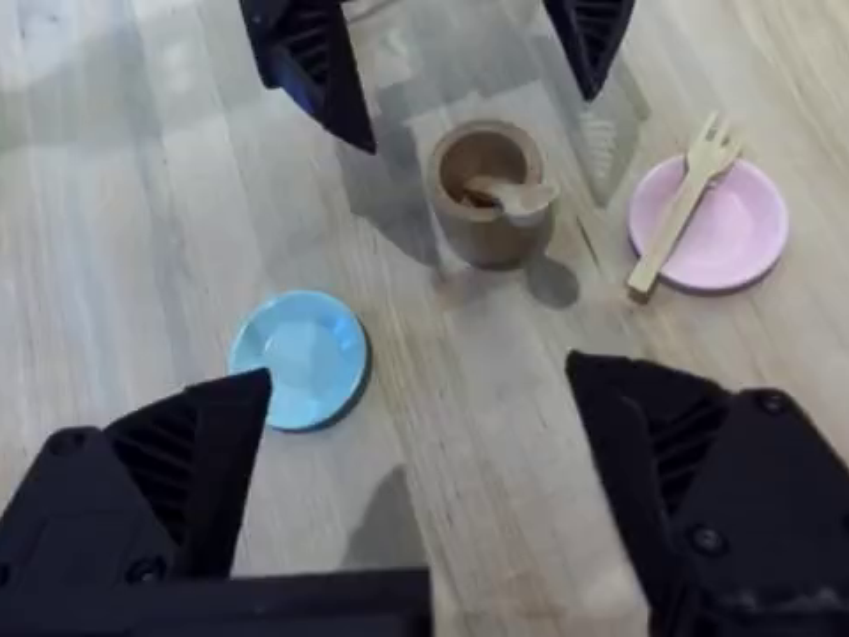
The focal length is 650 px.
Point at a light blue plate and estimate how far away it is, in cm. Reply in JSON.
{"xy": [298, 338], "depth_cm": 37.0}
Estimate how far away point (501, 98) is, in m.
0.401
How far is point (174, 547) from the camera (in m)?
0.114
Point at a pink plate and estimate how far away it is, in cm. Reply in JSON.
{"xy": [731, 246], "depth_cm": 33.9}
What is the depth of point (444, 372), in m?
0.352
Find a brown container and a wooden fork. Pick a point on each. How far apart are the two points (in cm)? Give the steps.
Brown container: pixel (487, 147), depth ≈ 34.1 cm
Wooden fork: pixel (715, 149), depth ≈ 34.6 cm
Offset in the image plane ≈ 12.2 cm
Depth offset = 34.6 - 34.1 = 0.5 cm
Distance = √(offset in the image plane² + depth offset²) = √(12.2² + 0.5²) = 12.2 cm
